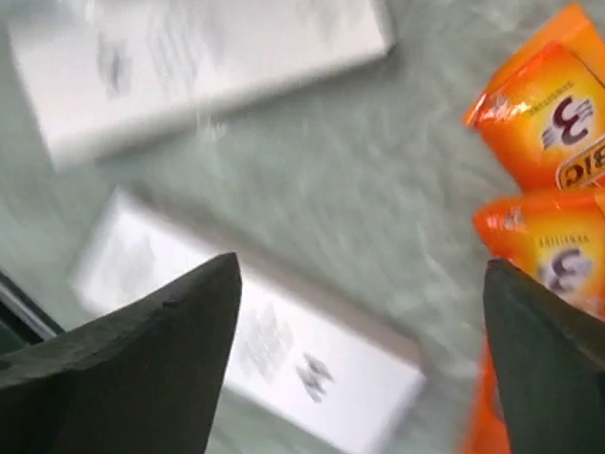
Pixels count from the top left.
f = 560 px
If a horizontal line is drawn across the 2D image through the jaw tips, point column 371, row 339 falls below it.
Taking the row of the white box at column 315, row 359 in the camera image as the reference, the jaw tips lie above it.
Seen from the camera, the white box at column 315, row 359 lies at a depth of 10 inches.
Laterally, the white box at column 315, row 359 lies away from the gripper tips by 1 inch left.
